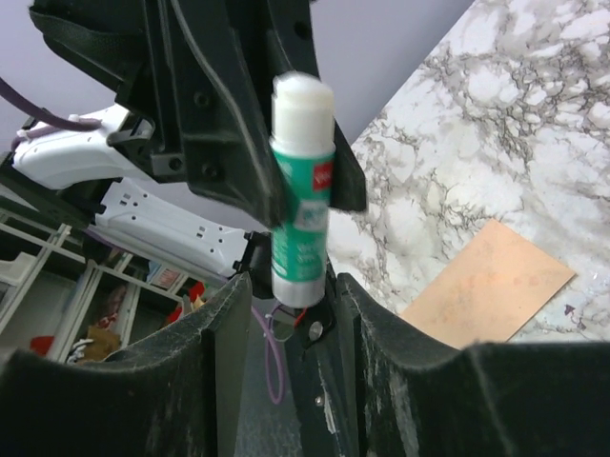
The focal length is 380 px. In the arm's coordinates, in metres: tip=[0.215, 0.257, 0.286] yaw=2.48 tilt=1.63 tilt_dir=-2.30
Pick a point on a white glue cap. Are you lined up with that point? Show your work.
White glue cap: at (303, 100)
Where the gripper would land if lowered vertically: (568, 429)
Error right in the picture ≈ 0.058 m, after correcting for the viewing angle (in raw pixels, the point is left of the landing spot)
Error up in the picture ≈ 0.002 m
Picture right, in the arm's axes = (cos(yaw), sin(yaw)) = (cos(2.48), sin(2.48)) = (-0.789, 0.614)
Picture up, in the arm's axes = (-sin(yaw), cos(yaw)) = (-0.614, -0.789)
Move = error right × picture right + error up × picture up = 0.058 × (-0.789, 0.614) + 0.002 × (-0.614, -0.789) = (-0.047, 0.034) m
Target = tip + move = (0.215, 0.257) + (-0.047, 0.034) = (0.168, 0.291) m
Length of the move = √((-0.047)² + 0.034²) = 0.058 m
Lined up (within 0.02 m)? 0.058 ≥ 0.02, so no
